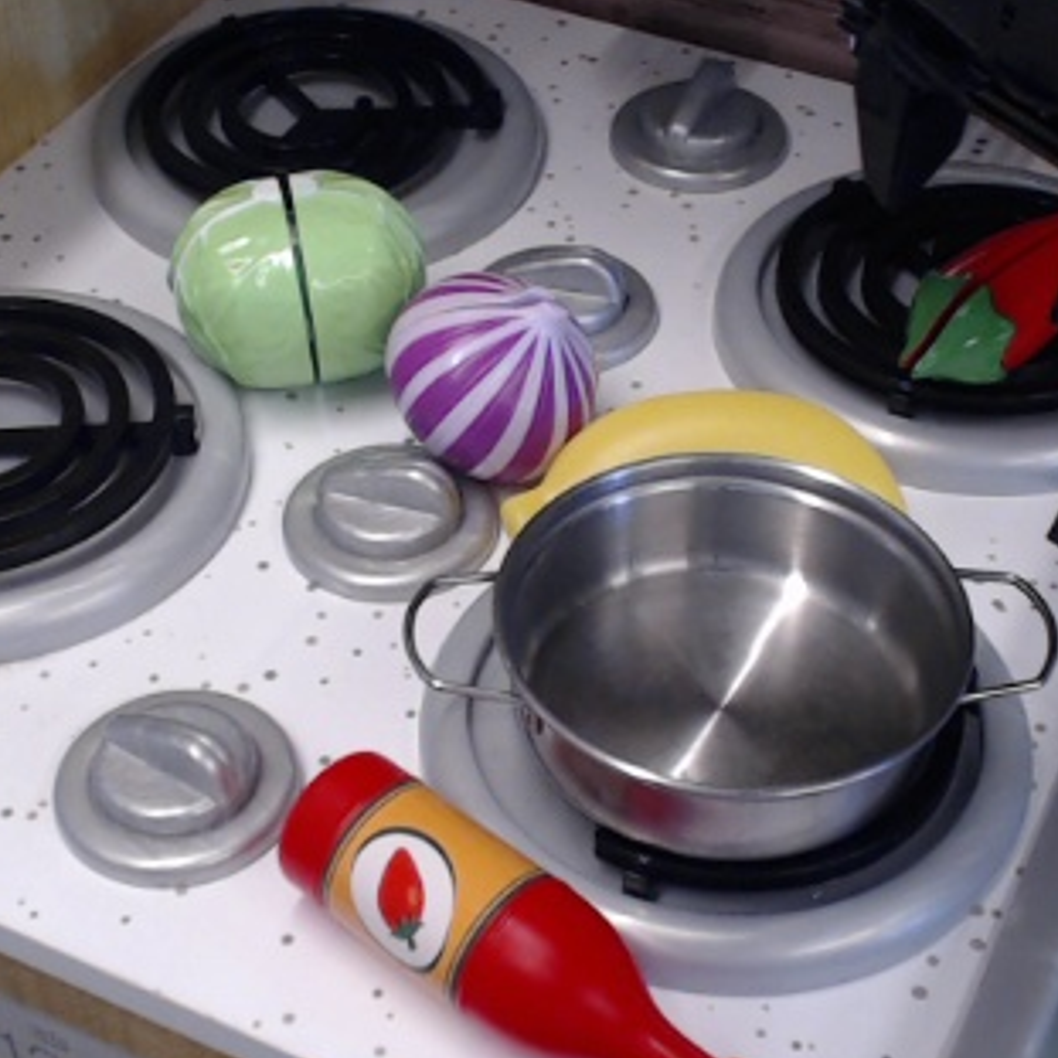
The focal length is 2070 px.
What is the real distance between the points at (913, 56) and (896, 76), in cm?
0.6
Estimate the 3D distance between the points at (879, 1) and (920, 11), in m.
0.01
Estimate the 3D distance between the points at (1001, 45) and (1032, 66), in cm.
0.8
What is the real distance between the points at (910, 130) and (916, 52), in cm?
2.3
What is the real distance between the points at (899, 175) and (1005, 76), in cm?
5.9
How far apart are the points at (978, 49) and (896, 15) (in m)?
0.03
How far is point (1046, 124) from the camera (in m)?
0.44
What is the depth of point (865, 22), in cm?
45.6
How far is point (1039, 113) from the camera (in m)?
0.44
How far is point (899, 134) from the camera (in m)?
0.46
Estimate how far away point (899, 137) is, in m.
0.46
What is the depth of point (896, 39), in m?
0.44
